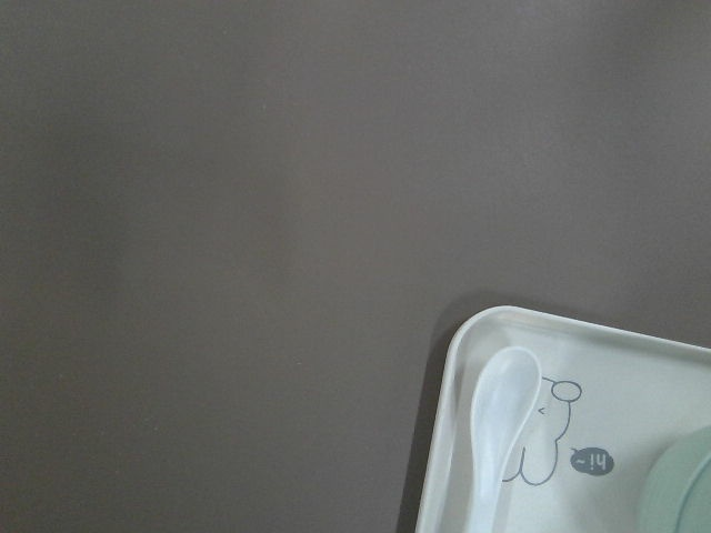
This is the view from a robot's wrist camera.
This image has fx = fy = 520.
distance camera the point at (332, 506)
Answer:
281 mm.
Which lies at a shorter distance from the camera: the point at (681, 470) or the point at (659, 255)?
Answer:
The point at (681, 470).
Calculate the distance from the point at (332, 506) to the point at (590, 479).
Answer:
153 mm.
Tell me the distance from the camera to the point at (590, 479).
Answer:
305 mm.
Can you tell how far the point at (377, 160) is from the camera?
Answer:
299 mm.
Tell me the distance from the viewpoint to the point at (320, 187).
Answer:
292 mm.
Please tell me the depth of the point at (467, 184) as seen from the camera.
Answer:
306 mm.
